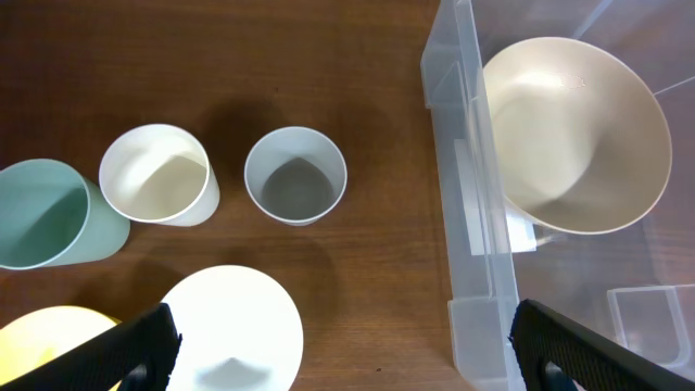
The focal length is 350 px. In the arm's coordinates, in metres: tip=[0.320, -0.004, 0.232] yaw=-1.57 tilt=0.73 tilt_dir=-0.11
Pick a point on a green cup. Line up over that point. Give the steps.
Green cup: at (63, 228)
Where the gripper would land: (321, 301)
Gap right in the picture ≈ -0.231 m
Gap up in the picture ≈ 0.059 m
Picture right, in the arm's axes = (cos(yaw), sin(yaw)) = (cos(-1.57), sin(-1.57)) = (0.001, -1.000)
Picture up, in the arm's axes = (-sin(yaw), cos(yaw)) = (1.000, 0.001)
Move = gap right × picture right + gap up × picture up = -0.231 × (0.001, -1.000) + 0.059 × (1.000, 0.001) = (0.059, 0.231) m
Target = tip + move = (0.320, -0.004) + (0.059, 0.231) = (0.379, 0.227) m
Length of the move = √(0.059² + 0.231²) = 0.238 m
Already lined up (within 0.02 m)? 0.238 ≥ 0.02, so no
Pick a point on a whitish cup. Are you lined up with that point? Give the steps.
Whitish cup: at (158, 183)
Where the gripper would land: (321, 301)
Gap right in the picture ≈ -0.153 m
Gap up in the picture ≈ 0.103 m
Picture right, in the arm's axes = (cos(yaw), sin(yaw)) = (cos(-1.57), sin(-1.57)) = (0.001, -1.000)
Picture up, in the arm's axes = (-sin(yaw), cos(yaw)) = (1.000, 0.001)
Move = gap right × picture right + gap up × picture up = -0.153 × (0.001, -1.000) + 0.103 × (1.000, 0.001) = (0.103, 0.153) m
Target = tip + move = (0.320, -0.004) + (0.103, 0.153) = (0.423, 0.149) m
Length of the move = √(0.103² + 0.153²) = 0.184 m
Lined up (within 0.02 m)? 0.184 ≥ 0.02, so no
